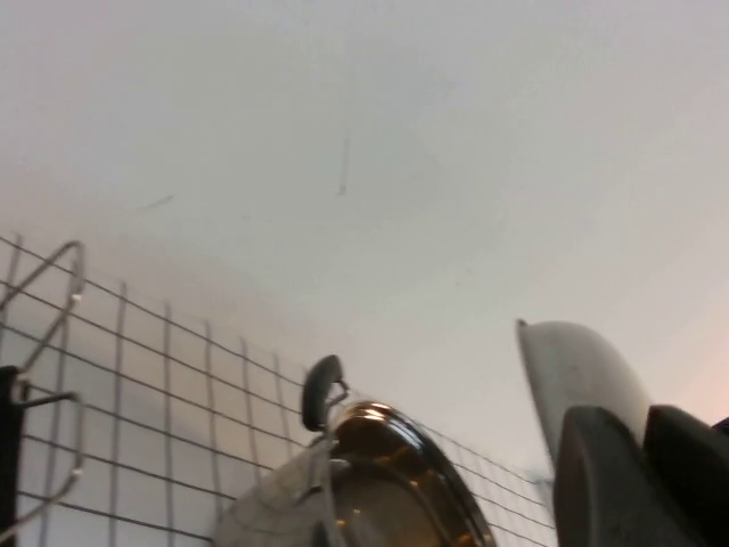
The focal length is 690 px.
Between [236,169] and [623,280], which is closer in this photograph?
[236,169]

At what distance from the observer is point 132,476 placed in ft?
1.650

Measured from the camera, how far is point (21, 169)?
1.769ft

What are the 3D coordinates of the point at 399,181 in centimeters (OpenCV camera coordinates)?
(3.6, -9.2, 62.9)

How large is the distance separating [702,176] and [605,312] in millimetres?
204

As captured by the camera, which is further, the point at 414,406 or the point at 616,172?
the point at 414,406

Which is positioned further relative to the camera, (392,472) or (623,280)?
(623,280)

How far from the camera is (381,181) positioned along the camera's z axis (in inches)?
24.56

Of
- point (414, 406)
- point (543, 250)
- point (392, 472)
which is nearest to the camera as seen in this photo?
point (392, 472)

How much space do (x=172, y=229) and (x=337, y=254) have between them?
15.9 centimetres

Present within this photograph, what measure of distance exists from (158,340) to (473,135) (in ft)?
1.108

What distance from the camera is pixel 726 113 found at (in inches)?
26.14

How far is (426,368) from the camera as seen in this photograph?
2.774ft

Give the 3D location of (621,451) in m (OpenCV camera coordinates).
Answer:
(0.035, 0.023, 0.093)

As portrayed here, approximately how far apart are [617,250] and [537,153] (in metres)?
0.192

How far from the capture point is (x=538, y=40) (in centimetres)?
56.4

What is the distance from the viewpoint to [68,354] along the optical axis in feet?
1.743

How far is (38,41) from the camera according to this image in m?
0.474

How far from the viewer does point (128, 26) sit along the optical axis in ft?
1.578

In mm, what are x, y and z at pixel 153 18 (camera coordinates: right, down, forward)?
(-143, -183, 481)

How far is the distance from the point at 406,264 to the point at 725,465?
0.619 m

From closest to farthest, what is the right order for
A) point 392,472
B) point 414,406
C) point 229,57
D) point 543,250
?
point 229,57
point 392,472
point 543,250
point 414,406

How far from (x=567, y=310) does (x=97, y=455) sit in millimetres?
556
